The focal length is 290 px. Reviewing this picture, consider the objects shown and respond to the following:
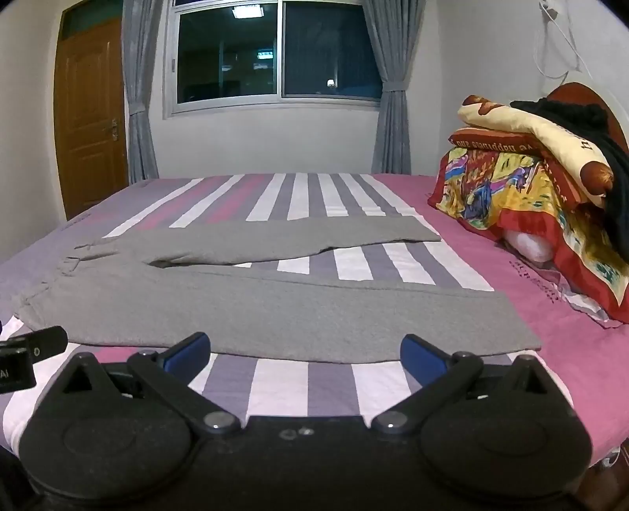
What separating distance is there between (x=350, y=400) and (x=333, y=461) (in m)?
0.223

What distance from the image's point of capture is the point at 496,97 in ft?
3.671

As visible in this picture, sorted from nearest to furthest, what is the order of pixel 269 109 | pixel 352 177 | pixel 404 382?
pixel 404 382
pixel 352 177
pixel 269 109

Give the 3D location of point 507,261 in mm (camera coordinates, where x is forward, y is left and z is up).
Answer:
(511, -411, 13)

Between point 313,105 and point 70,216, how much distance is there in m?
2.379

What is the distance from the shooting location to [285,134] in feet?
6.256

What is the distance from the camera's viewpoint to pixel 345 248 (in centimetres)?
54.0

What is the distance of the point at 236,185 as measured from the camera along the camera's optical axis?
1086 mm

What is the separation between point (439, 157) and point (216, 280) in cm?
207.2

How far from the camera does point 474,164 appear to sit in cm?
70.2

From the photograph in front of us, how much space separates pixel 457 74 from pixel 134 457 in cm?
217.5

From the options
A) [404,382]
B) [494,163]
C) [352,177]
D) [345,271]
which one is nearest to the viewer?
[404,382]

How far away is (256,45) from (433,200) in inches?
69.65

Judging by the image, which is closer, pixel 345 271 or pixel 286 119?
pixel 345 271

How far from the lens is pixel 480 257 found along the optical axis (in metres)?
0.520

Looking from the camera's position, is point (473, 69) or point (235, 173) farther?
point (235, 173)

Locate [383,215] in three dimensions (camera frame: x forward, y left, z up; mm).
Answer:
(722, -187, 134)

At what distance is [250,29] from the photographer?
156.6 cm

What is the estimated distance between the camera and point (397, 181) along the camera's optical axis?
1.165 metres

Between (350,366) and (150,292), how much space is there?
301 mm

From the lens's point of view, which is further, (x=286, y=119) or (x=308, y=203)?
(x=286, y=119)

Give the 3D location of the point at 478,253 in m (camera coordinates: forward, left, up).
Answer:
(0.539, -0.350, 0.030)

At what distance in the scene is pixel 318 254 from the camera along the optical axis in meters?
0.520
